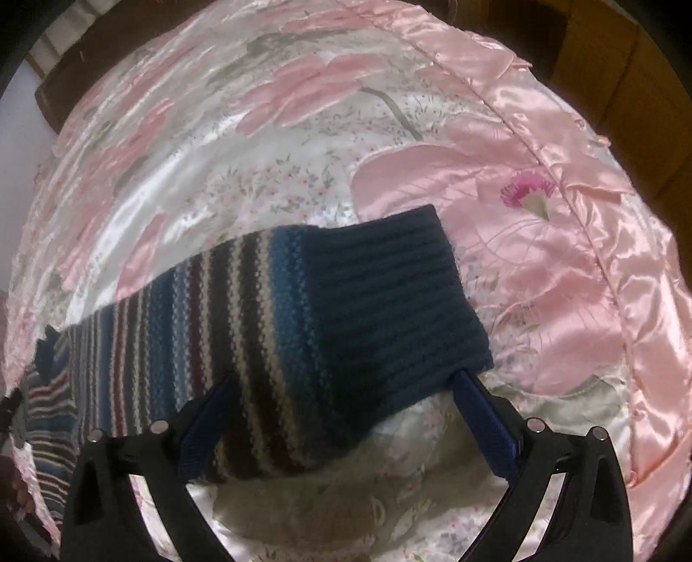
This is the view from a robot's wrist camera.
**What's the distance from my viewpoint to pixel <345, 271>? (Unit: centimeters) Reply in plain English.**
Pixel <345, 271> has a depth from the camera of 12.9 cm.

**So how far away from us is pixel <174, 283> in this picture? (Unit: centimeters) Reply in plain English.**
From the viewpoint of this photo, pixel <174, 283> is 15.1 cm away.

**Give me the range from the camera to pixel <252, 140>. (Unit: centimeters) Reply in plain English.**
Along the camera's viewing axis, pixel <252, 140> is 19.3 cm out.

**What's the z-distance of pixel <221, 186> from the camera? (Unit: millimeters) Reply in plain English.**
Looking through the camera, pixel <221, 186> is about 183 mm away.

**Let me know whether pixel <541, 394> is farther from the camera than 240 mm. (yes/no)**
No

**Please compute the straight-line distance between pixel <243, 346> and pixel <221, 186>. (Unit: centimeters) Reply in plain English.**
Pixel <243, 346> and pixel <221, 186> sit about 13.4 cm from each other.

